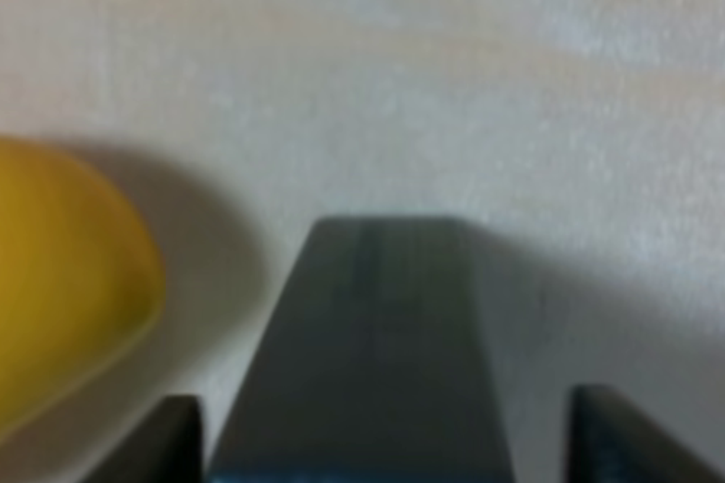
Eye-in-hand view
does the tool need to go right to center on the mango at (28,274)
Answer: no
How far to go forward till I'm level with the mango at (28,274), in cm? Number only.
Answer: 4.0
